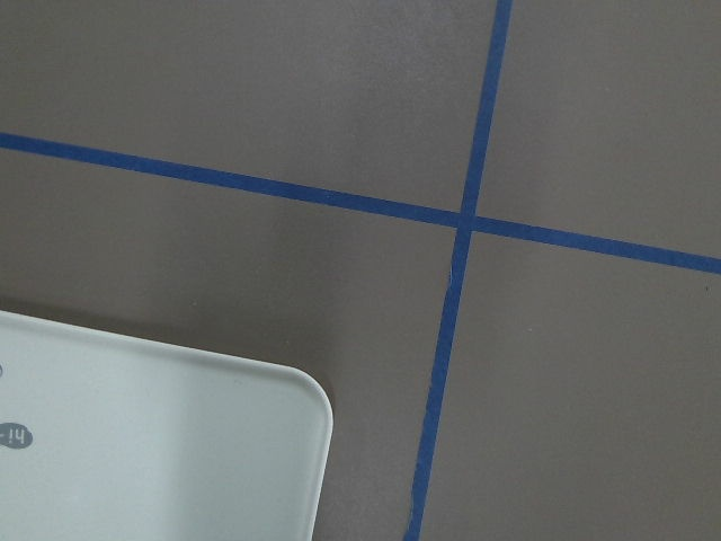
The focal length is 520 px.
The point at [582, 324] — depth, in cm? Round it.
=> I'd estimate 34 cm.
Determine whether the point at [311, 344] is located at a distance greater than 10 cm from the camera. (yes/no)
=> Yes
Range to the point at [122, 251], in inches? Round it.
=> 14 in, roughly.
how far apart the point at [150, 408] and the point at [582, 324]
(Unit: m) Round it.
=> Somewhere around 0.29 m.
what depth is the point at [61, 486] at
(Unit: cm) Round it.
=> I'd say 34 cm.
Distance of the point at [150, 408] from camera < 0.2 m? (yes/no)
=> No
